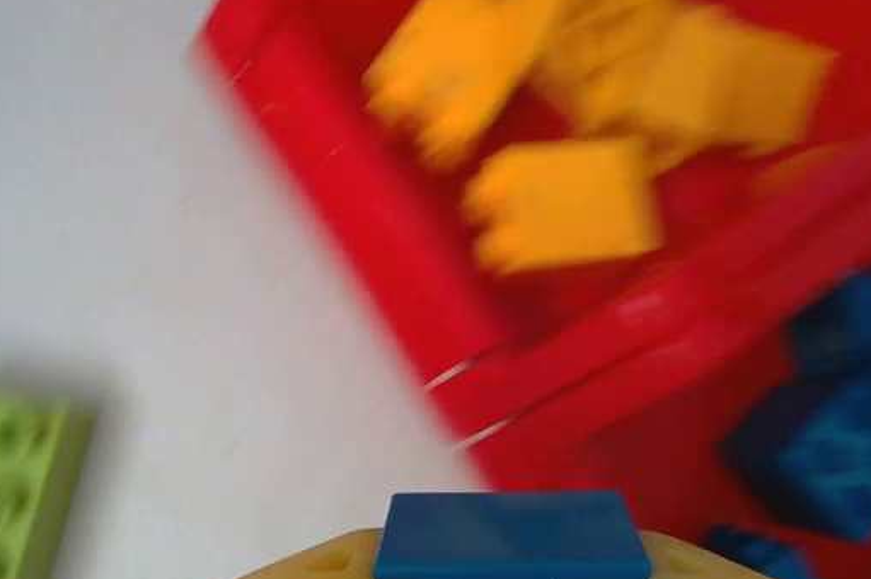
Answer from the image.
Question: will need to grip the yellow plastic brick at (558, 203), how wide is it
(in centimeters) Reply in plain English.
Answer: About 3.3 cm, judging by the image.

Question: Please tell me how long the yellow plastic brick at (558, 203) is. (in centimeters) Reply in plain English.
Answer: I'd guess 4.9 cm.

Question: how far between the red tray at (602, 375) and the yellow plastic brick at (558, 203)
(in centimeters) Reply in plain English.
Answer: Looks like 5.7 cm.

